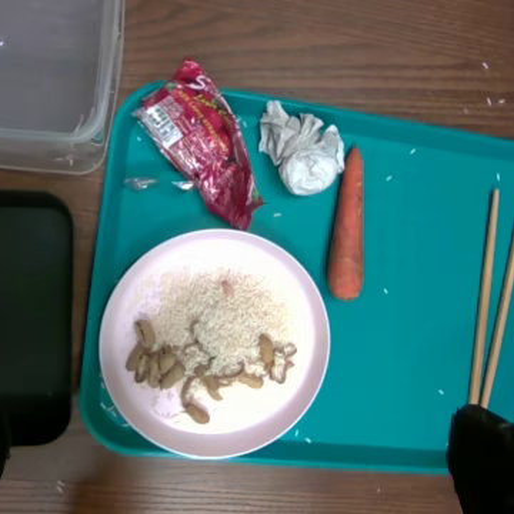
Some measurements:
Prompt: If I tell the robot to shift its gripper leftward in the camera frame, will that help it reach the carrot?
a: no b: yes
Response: a

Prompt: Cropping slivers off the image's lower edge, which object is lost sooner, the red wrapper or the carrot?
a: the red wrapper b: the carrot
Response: b

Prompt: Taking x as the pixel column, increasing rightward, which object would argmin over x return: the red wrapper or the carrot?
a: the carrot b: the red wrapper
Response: b

